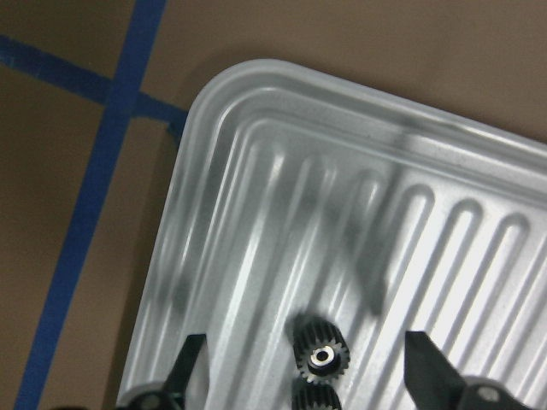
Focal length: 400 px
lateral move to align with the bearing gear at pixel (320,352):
0.7 cm right
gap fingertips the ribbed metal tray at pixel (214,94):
10.4 cm
